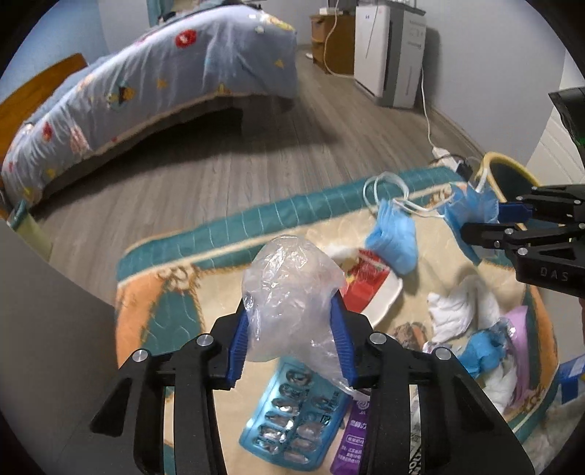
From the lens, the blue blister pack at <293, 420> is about 0.133 meters away.
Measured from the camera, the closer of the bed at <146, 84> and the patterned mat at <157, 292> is the patterned mat.
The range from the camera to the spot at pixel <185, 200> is 0.616 meters.
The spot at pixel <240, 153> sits 0.725 meters from the camera.
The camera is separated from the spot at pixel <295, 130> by 0.792 meters.
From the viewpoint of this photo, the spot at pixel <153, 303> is 0.193 meters away.
